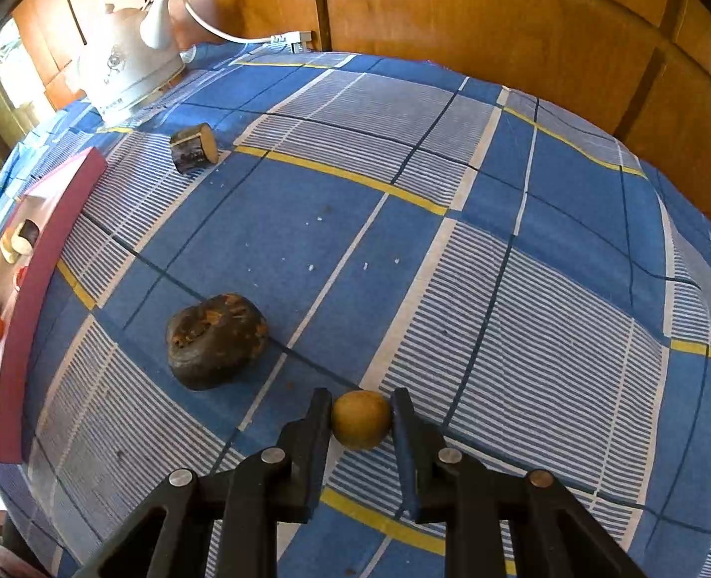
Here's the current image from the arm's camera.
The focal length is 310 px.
Operator: Find the distance between the dark wrinkled fruit at pixel 216,340 and the camera.
Robot: about 108 millimetres
Operator: What distance separates pixel 220,398 from the camera?
Robot: about 124 millimetres
Operator: Could you work out the distance between the dark wrinkled fruit at pixel 216,340 and the small yellow-brown fruit at pixel 360,419?
Robot: about 62 millimetres
Operator: Camera-to-small yellow-brown fruit at pixel 360,419 range?
Robot: about 103 millimetres
